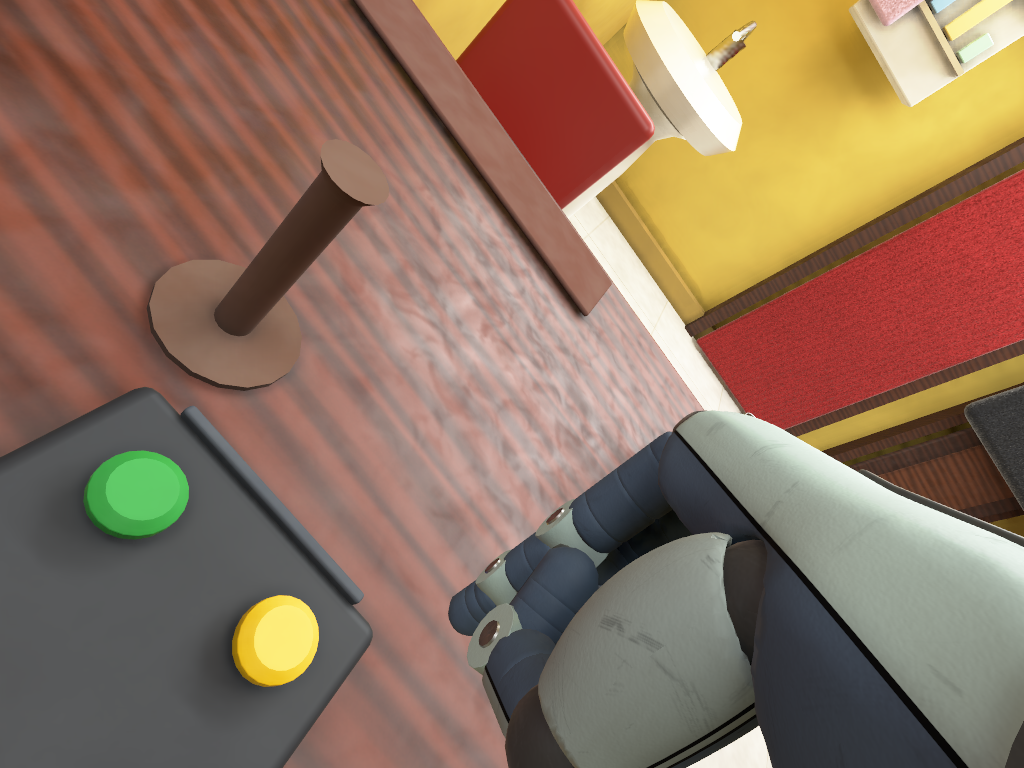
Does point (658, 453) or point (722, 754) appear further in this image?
point (722, 754)

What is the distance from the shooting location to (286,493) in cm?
33.0

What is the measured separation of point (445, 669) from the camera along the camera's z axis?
0.355m

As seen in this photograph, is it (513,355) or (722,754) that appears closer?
(513,355)

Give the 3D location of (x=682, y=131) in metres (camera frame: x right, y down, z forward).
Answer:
(0.556, -0.823, 1.825)

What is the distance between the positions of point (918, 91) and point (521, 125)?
6.623 ft

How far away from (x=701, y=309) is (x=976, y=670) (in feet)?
11.224

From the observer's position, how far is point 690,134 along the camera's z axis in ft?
5.993

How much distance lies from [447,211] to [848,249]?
282.9 centimetres

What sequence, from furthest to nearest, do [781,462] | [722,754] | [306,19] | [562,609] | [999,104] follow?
[999,104] > [722,754] > [306,19] > [562,609] > [781,462]

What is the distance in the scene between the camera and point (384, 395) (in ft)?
1.363

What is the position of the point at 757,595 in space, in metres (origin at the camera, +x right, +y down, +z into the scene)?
(0.031, 0.027, 0.071)

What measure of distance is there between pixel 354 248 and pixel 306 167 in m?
0.078

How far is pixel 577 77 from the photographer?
3.945 feet

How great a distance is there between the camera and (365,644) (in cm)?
26.4

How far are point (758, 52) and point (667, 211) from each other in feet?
2.734

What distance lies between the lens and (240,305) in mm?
320

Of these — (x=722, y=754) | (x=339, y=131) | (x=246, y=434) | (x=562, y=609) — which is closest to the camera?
(x=562, y=609)

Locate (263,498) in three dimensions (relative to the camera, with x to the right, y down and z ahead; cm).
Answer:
(-11.4, 5.2, 25.6)

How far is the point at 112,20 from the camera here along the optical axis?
38.6 centimetres

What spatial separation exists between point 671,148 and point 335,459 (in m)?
3.093

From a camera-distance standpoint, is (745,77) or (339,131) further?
(745,77)

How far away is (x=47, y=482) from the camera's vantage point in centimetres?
20.5
